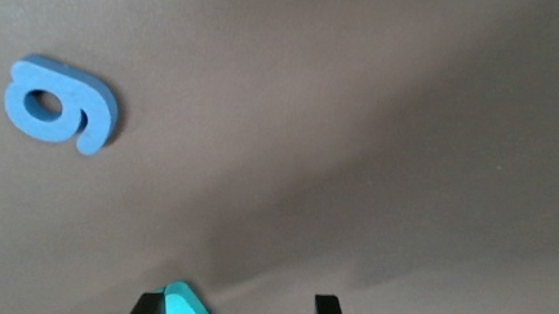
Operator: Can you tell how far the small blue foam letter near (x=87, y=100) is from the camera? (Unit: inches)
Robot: 6.0 inches
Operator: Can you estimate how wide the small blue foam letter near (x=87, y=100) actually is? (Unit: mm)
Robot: 33 millimetres
